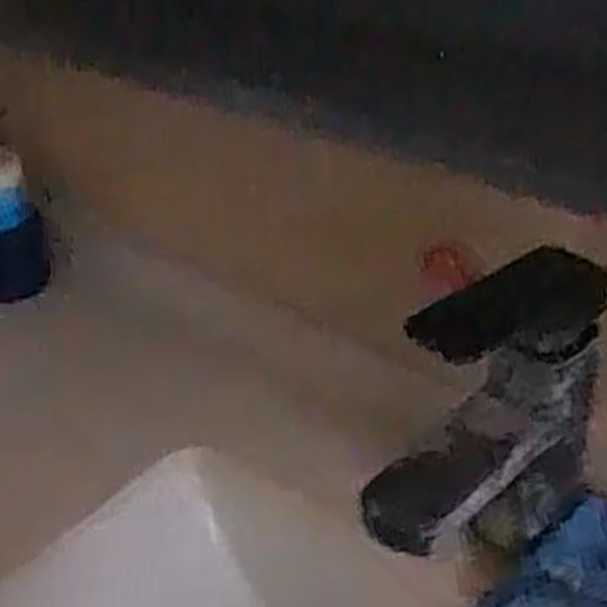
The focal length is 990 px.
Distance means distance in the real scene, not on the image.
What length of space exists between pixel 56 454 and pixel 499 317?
0.492 metres

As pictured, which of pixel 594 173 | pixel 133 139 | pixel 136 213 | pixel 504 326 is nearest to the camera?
pixel 594 173

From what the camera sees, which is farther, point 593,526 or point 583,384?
point 593,526

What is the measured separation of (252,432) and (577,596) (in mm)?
364

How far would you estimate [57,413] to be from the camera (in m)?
0.832

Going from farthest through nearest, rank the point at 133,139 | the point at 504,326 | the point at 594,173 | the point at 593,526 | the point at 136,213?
the point at 136,213 → the point at 133,139 → the point at 593,526 → the point at 504,326 → the point at 594,173

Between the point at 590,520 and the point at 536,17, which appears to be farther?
the point at 590,520

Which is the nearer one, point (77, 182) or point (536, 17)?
point (536, 17)

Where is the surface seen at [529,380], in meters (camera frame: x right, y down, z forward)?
(0.109, 0.037, 0.487)

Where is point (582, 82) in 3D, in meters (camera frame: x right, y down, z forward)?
(0.084, -0.067, 0.304)

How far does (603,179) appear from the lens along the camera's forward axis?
1.173ft

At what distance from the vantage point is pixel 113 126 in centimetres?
66.4

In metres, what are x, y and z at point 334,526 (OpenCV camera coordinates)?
(0.021, 0.152, 0.681)

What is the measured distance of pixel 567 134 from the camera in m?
0.330

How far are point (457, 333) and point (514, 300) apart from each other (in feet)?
0.103

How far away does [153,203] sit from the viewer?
0.734 metres

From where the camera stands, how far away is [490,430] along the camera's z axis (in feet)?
1.603

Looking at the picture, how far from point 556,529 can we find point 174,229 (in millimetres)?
357

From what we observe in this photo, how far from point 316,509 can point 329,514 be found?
0.034 ft

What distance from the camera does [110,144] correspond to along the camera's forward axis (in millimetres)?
682

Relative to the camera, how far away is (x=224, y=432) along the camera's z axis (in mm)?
837

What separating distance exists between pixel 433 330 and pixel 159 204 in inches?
12.39

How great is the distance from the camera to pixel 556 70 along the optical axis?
295 mm
